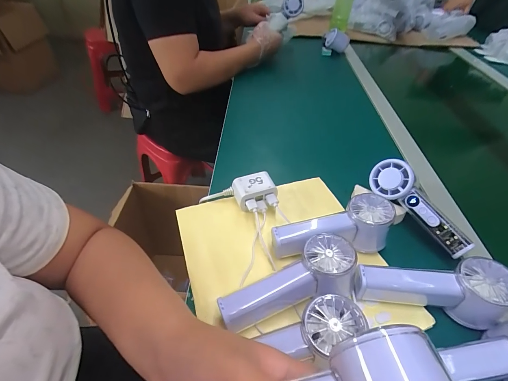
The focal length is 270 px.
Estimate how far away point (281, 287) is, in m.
0.262
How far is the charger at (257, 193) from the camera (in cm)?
40.7
